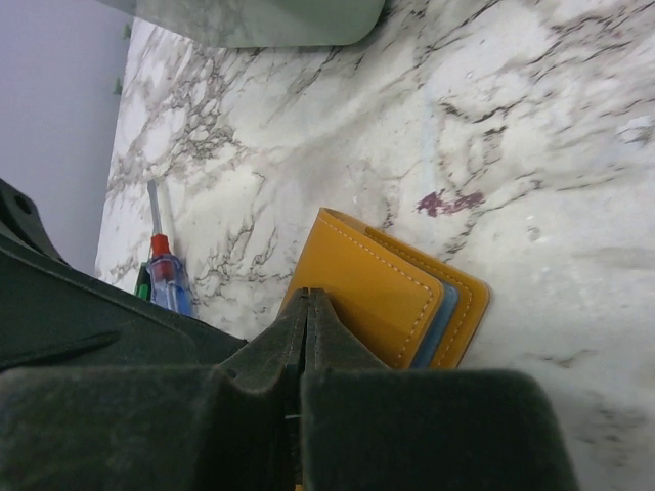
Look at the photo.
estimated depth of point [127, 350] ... 9.7 centimeters.
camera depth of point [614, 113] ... 10.3 centimeters.
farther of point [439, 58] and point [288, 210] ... Point [288, 210].
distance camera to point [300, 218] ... 20.3 centimeters.
